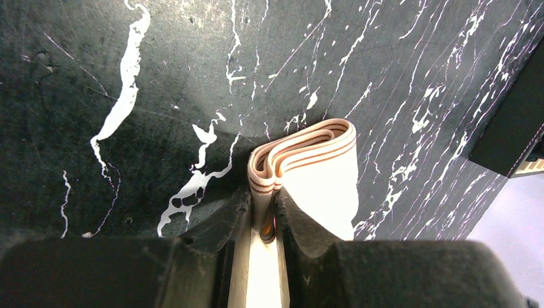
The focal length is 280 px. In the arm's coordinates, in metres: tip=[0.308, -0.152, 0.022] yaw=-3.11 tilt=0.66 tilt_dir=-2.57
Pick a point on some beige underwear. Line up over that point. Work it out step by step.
Beige underwear: pixel (321, 179)
Going straight down, the gripper lands at: (254, 181)
Offset right in the picture ≈ 0.034 m
Offset up in the picture ≈ -0.001 m
Picture right, in the arm's axes = (cos(yaw), sin(yaw)) = (cos(-3.11), sin(-3.11)) = (-1.000, -0.032)
Picture up, in the arm's axes = (-sin(yaw), cos(yaw)) = (0.032, -1.000)
Move = offset right × picture right + offset up × picture up = 0.034 × (-1.000, -0.032) + (-0.001) × (0.032, -1.000) = (-0.034, 0.000) m
Target = tip + move = (0.308, -0.152) + (-0.034, 0.000) = (0.274, -0.152) m
Length of the move = √((-0.034)² + 0.000²) = 0.034 m
Lined up already (within 0.02 m)? 0.034 ≥ 0.02, so no
